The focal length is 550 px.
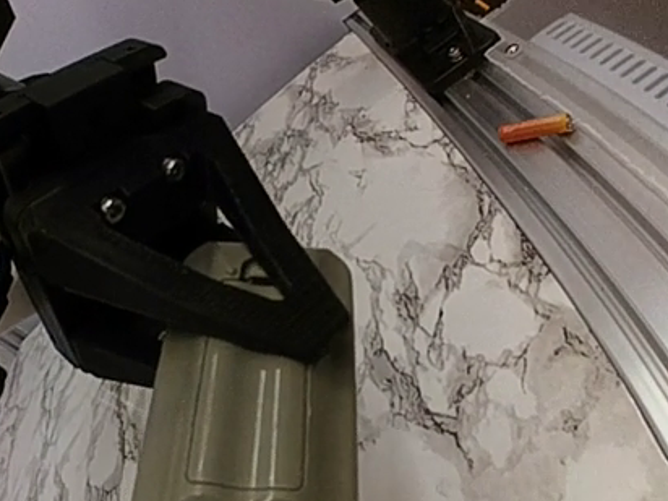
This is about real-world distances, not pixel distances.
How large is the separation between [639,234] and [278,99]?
47.9 centimetres

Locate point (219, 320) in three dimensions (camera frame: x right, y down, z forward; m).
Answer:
(-0.025, 0.015, 0.119)

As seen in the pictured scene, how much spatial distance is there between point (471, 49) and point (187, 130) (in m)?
0.286

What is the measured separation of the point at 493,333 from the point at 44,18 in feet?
2.068

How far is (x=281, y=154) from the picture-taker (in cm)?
50.7

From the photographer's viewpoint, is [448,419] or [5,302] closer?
[5,302]

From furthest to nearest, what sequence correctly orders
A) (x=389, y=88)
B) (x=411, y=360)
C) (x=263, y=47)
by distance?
(x=263, y=47) → (x=389, y=88) → (x=411, y=360)

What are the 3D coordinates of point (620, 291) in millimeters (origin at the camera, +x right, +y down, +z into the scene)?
(114, 14, 199)

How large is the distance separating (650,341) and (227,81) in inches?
23.43

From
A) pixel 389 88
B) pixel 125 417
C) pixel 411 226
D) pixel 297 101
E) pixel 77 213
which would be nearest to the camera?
pixel 77 213

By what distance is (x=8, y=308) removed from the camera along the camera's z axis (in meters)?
0.147

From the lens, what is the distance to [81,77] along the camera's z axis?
0.443ft

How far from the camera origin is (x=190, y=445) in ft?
0.343

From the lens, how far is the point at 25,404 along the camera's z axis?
0.593 meters

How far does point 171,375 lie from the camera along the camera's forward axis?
4.73 inches

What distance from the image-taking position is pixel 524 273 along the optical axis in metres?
0.237

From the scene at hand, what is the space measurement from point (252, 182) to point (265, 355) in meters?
0.048

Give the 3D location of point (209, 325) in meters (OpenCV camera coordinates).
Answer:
(-0.028, 0.017, 0.120)

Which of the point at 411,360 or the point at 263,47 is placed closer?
the point at 411,360

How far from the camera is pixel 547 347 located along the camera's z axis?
0.206m

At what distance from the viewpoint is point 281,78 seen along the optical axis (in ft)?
2.191

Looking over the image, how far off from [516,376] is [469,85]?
0.230 meters

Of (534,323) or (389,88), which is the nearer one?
(534,323)
